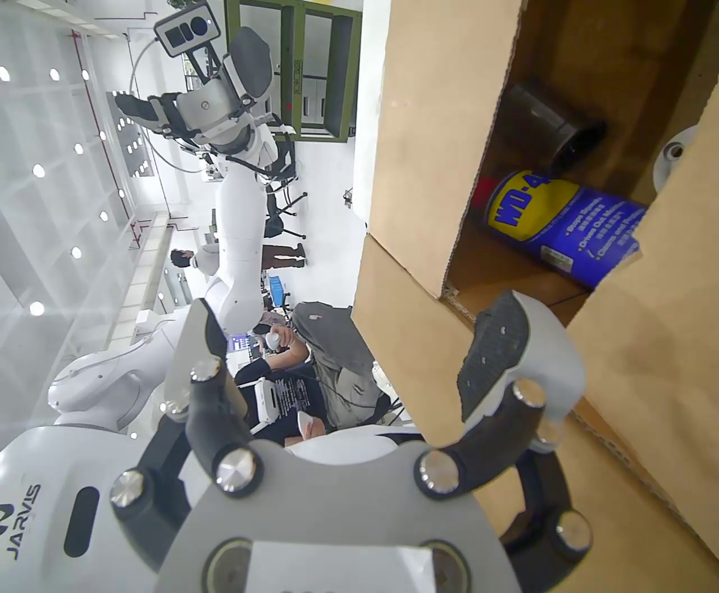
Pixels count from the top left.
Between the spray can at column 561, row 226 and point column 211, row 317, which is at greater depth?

the spray can at column 561, row 226

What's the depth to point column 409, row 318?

9.0 inches

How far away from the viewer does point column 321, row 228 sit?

105.1 inches

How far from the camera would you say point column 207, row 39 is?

11.0 inches

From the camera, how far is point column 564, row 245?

7.5 inches

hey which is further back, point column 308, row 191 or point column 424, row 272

point column 308, row 191

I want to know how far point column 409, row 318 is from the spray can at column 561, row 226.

5.4 inches

